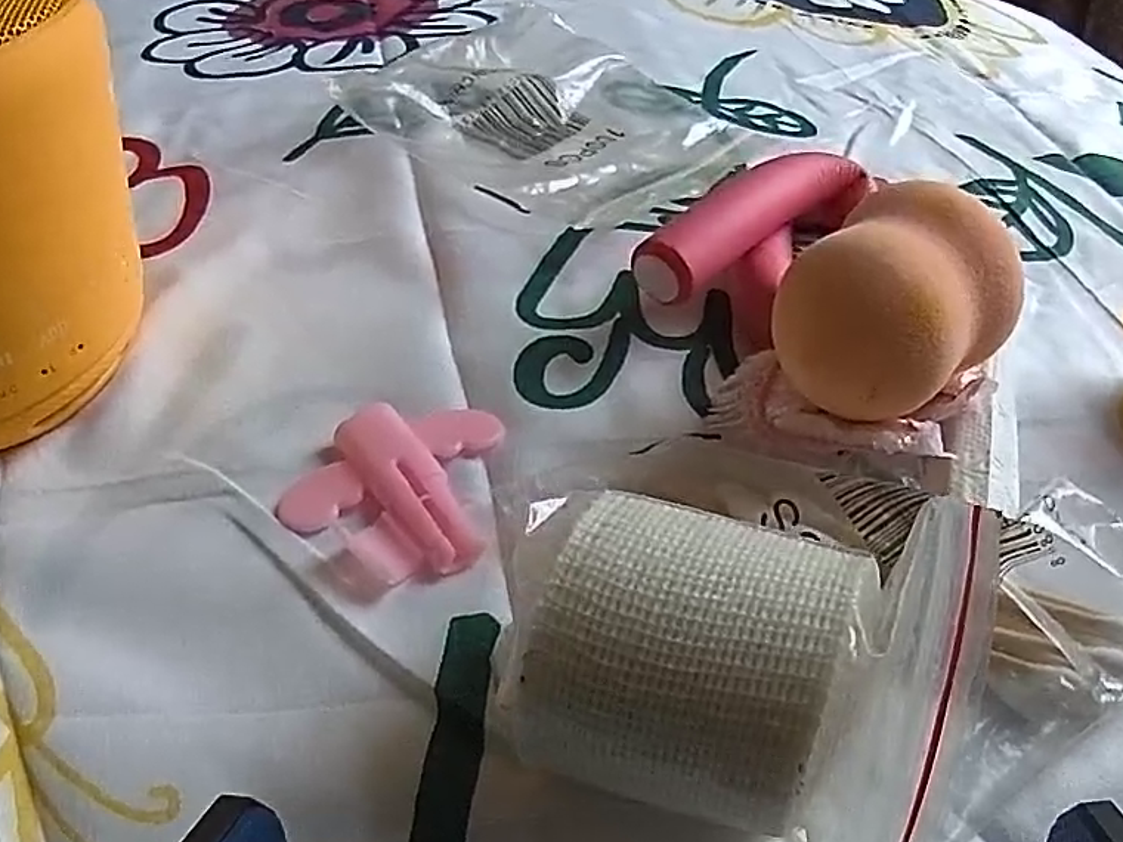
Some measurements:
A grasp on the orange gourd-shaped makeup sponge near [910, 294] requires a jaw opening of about 3.2 centimetres.
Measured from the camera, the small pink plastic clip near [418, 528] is 14.8 centimetres away.
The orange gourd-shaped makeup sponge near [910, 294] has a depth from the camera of 14.0 centimetres.
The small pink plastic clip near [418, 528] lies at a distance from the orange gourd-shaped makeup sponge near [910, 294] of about 9.0 centimetres.
